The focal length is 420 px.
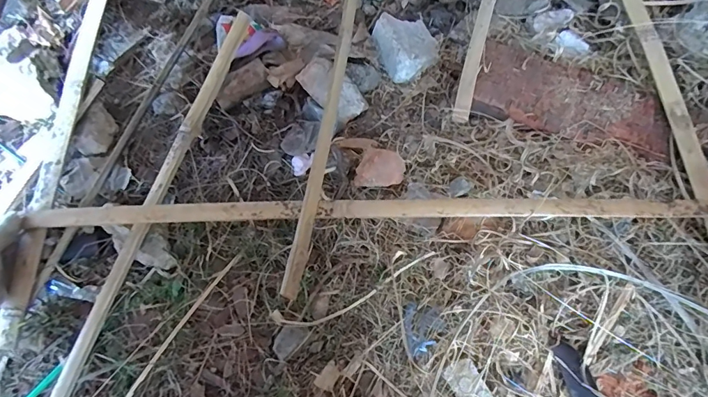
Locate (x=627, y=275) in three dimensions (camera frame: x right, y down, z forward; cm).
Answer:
(33.8, 9.5, 50.6)

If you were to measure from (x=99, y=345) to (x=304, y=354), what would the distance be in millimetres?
258

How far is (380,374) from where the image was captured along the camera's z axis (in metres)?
0.52

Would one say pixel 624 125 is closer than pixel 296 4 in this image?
Yes

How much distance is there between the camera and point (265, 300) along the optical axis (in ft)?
1.82

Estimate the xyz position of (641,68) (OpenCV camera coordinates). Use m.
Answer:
(0.431, -0.195, 0.609)

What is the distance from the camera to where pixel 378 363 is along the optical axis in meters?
0.53

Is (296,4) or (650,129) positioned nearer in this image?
(650,129)

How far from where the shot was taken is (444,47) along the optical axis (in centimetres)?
69.1

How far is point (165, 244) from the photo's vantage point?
588 millimetres

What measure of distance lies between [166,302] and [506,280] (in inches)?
17.34

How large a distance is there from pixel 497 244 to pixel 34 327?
0.61 meters

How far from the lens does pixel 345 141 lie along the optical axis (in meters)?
0.61

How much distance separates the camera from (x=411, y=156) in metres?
0.60

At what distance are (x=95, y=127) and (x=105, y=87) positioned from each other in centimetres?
8.1

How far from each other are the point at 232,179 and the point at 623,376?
22.30 inches

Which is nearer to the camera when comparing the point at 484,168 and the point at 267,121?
the point at 484,168

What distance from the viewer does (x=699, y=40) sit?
58.5 centimetres

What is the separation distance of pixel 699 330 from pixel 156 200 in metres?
0.69

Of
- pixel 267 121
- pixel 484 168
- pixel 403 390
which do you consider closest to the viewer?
pixel 403 390

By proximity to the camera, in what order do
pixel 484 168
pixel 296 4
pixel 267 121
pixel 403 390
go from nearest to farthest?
pixel 403 390, pixel 484 168, pixel 267 121, pixel 296 4

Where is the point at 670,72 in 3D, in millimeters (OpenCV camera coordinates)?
(440, -175, 563)

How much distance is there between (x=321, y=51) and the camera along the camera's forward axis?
0.66 meters
